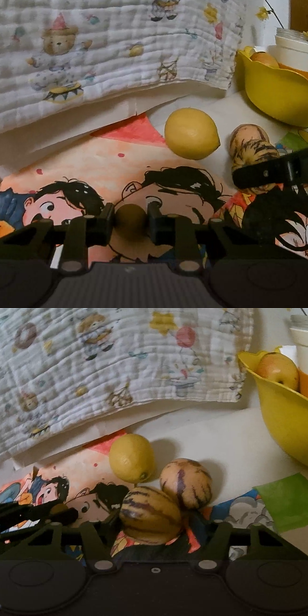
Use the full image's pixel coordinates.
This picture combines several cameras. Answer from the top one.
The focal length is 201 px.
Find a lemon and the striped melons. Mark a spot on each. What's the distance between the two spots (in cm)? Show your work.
Lemon: at (191, 133), depth ≈ 19.6 cm
Striped melons: at (250, 147), depth ≈ 15.8 cm
Offset in the image plane ≈ 4.9 cm
Depth offset = 19.6 − 15.8 = 3.8 cm
Total distance = √(offset in the image plane² + depth offset²) = √(4.9² + 3.8²) = 6.2 cm
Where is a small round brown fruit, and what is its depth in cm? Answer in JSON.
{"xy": [129, 218], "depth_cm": 13.8}
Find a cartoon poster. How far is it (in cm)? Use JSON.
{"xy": [80, 171], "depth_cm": 21.1}
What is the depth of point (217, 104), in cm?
32.0
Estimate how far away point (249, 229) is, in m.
0.144
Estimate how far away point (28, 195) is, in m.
0.186
